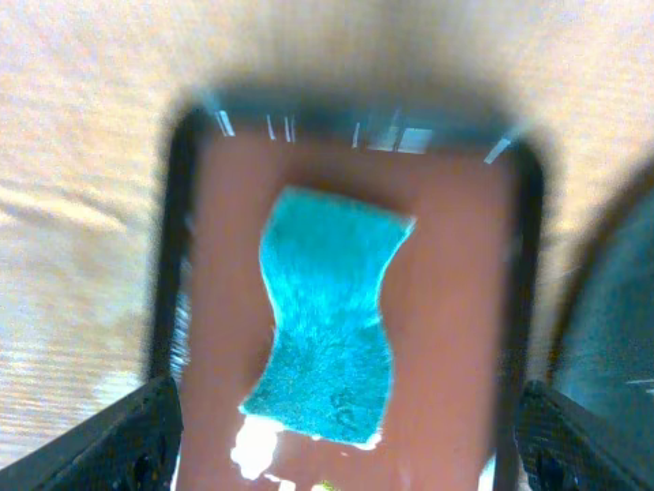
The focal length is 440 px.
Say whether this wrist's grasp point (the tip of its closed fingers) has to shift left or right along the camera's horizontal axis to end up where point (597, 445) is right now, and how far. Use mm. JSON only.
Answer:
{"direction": "right", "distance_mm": 41}

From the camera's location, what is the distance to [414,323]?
246 mm

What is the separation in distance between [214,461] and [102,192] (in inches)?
6.42

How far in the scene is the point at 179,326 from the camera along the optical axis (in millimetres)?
247

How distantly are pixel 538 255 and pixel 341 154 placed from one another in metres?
0.128

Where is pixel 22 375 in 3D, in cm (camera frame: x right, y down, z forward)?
(-17.1, 7.3, 25.5)

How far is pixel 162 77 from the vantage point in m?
0.258

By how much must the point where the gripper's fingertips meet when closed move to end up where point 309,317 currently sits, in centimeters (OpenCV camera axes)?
(-1.2, 0.2, 12.9)

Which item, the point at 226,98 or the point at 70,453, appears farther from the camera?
the point at 226,98

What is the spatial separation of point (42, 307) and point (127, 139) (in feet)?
0.348

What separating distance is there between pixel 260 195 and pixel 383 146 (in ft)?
0.241

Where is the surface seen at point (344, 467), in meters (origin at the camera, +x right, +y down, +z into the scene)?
(0.010, 0.123, 0.245)

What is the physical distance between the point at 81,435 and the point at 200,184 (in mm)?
187

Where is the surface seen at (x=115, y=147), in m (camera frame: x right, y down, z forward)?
(-0.121, -0.056, 0.257)

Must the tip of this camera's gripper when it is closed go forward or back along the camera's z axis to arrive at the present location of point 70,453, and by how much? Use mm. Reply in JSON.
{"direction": "back", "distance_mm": 27}

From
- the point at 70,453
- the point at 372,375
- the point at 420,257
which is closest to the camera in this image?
the point at 70,453

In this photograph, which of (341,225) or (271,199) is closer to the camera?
(341,225)

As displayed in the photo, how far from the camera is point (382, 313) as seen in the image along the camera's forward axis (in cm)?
24.6

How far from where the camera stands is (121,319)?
10.04 inches

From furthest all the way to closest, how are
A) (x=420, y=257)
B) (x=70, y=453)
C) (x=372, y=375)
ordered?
1. (x=420, y=257)
2. (x=372, y=375)
3. (x=70, y=453)

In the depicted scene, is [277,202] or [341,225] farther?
[277,202]

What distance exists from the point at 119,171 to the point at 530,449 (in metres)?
0.246

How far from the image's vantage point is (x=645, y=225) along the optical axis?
0.794 feet

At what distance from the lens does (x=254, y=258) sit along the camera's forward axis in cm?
24.7

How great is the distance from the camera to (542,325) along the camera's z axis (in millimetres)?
251

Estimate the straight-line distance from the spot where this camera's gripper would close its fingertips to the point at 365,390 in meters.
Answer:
0.134

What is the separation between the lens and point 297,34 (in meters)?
0.257
